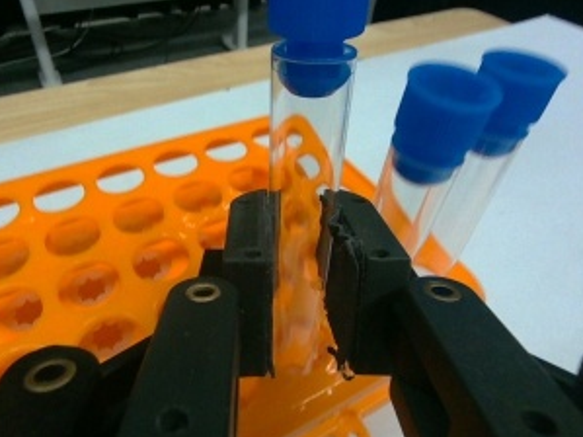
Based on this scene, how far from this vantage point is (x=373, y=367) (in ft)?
0.275

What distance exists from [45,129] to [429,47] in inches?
13.17

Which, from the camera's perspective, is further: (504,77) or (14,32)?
(14,32)

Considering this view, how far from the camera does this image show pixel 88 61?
1608 millimetres

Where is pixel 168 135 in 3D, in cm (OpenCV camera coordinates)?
(-7.7, -5.2, 26.0)

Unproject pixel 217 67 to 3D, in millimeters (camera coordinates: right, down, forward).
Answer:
(-67, -136, 374)

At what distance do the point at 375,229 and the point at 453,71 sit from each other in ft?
0.107

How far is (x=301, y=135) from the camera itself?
0.214 feet

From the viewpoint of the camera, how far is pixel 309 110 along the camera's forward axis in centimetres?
6.3

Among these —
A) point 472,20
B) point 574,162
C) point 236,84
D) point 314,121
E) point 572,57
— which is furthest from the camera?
point 472,20

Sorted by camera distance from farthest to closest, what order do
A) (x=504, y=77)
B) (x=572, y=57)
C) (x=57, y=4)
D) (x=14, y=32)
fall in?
1. (x=14, y=32)
2. (x=57, y=4)
3. (x=572, y=57)
4. (x=504, y=77)

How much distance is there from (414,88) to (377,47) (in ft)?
1.301

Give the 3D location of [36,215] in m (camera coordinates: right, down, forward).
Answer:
(-0.088, -0.001, 0.139)

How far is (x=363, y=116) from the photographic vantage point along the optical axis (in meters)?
0.299

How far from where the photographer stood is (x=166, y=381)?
52 mm

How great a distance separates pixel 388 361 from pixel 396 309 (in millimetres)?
13

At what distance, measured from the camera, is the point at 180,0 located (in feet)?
6.364

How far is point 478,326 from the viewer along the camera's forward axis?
2.59 inches

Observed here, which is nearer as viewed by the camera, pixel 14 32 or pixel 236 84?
pixel 236 84

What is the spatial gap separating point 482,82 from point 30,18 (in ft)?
5.211

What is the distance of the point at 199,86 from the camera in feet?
1.139

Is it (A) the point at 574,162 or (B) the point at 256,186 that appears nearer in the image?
(B) the point at 256,186

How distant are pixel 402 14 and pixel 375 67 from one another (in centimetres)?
112.8
